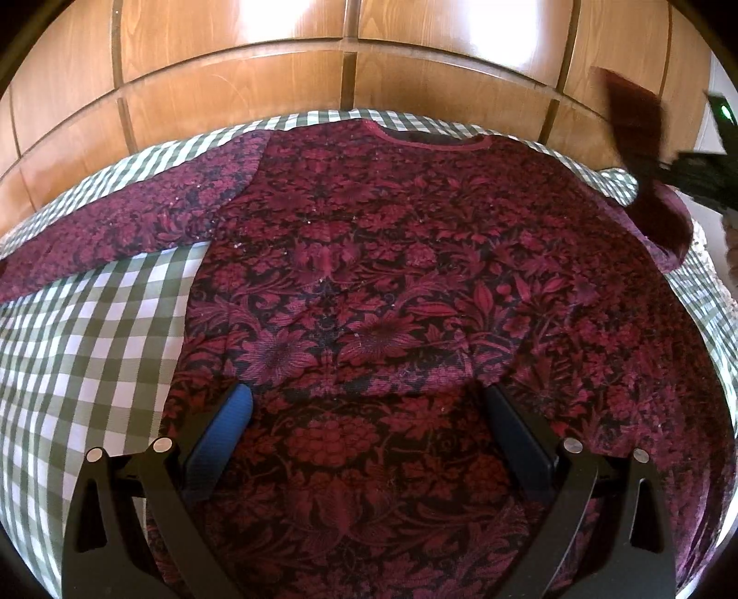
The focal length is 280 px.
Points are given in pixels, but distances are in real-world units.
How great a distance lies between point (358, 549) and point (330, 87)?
1.549 feet

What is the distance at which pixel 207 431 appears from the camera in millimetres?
73

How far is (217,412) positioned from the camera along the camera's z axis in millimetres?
81

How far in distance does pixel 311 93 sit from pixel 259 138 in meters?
0.18

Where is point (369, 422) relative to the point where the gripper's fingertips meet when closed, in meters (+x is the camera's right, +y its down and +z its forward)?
(0.001, 0.008, -0.032)

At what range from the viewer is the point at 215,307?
121mm

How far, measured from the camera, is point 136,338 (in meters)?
0.12

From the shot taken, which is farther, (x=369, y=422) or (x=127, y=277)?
(x=127, y=277)

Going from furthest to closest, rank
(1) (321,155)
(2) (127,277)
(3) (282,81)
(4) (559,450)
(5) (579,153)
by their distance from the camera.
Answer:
(5) (579,153)
(3) (282,81)
(1) (321,155)
(2) (127,277)
(4) (559,450)

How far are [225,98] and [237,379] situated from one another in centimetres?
41.3

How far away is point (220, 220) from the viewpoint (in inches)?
6.37

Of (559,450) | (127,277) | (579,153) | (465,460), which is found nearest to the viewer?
(559,450)

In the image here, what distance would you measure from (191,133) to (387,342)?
44.5 cm

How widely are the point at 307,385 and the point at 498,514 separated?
8.7 centimetres

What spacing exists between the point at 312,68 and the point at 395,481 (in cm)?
45.7

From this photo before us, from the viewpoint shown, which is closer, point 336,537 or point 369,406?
point 336,537

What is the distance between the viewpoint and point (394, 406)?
0.10 metres

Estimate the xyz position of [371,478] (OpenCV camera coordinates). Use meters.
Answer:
(0.001, 0.059, 0.085)

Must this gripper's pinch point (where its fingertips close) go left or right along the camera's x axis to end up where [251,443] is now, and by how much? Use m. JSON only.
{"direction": "left", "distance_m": 0.044}

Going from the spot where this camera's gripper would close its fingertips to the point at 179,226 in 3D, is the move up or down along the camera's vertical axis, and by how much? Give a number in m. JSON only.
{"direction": "up", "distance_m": 0.092}

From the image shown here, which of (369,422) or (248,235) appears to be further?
(248,235)

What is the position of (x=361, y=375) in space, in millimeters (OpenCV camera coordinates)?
(-2, 26, 108)

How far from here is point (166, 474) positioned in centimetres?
5.0

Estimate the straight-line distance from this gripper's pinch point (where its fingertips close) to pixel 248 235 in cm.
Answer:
10.6

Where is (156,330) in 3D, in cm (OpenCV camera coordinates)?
(-12.0, 1.3, 12.8)

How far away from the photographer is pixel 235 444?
0.284 ft

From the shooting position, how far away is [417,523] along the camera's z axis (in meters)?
0.07
